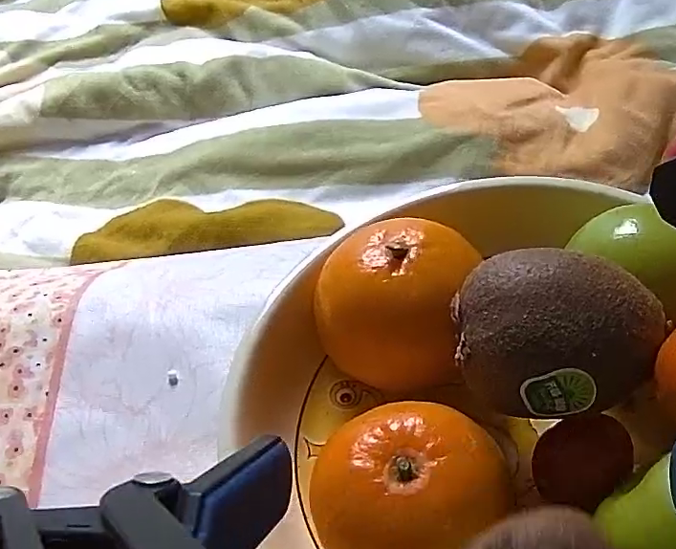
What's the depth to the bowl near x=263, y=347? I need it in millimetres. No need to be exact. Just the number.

245

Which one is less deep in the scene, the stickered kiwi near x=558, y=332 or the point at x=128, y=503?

point at x=128, y=503

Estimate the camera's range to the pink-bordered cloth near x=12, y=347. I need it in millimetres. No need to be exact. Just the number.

308

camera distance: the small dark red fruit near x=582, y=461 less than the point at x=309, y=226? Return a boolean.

true

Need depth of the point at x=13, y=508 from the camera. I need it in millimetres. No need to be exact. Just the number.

95

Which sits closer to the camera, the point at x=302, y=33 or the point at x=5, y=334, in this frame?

point at x=5, y=334

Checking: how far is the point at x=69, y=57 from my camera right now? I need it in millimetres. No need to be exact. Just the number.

830

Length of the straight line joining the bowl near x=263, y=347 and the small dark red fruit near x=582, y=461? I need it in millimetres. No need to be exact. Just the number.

113

